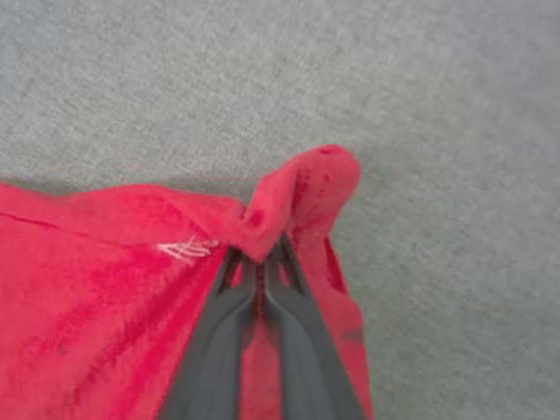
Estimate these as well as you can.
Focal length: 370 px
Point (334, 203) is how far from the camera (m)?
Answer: 0.134
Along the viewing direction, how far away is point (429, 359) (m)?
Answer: 0.142
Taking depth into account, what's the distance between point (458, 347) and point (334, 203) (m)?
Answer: 0.074
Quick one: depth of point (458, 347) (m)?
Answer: 0.142
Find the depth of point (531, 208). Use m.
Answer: 0.146
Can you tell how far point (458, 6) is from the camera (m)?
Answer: 0.151
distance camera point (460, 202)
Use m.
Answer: 0.145
